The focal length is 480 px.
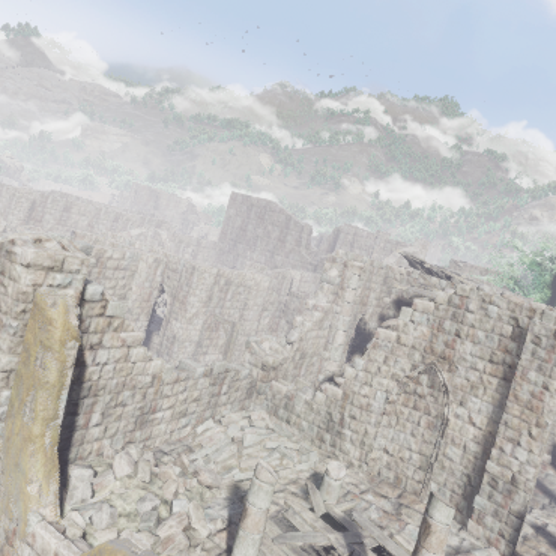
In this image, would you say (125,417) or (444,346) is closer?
(125,417)

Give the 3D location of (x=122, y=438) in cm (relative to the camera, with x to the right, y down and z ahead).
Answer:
(-412, 430, 1467)

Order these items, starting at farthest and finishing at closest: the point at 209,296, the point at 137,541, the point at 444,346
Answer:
the point at 209,296, the point at 444,346, the point at 137,541

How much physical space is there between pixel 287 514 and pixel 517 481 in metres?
6.56

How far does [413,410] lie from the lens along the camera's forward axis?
16.2 m

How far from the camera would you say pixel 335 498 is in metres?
14.2

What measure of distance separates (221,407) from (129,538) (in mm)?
8421

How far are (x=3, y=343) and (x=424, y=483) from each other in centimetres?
1234

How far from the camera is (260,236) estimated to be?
171ft

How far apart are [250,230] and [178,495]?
4206 centimetres

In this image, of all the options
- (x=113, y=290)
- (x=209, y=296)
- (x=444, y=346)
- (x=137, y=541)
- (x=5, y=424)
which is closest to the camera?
(x=137, y=541)

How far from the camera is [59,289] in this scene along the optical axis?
1148cm

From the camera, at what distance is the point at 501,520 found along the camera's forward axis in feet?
45.7

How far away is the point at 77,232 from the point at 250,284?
33.8 feet

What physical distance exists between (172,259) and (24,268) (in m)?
19.1

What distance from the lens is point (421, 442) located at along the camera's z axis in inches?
629

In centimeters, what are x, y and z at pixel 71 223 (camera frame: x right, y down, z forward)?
(-1828, -528, 4641)

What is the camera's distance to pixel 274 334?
34.9 metres

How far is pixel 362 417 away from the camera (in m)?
17.0

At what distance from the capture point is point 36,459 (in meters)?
10.9

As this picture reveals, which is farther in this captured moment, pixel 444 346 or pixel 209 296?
pixel 209 296

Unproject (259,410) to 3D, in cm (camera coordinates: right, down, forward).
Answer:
(-51, 473, 1850)

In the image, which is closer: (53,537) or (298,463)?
(53,537)
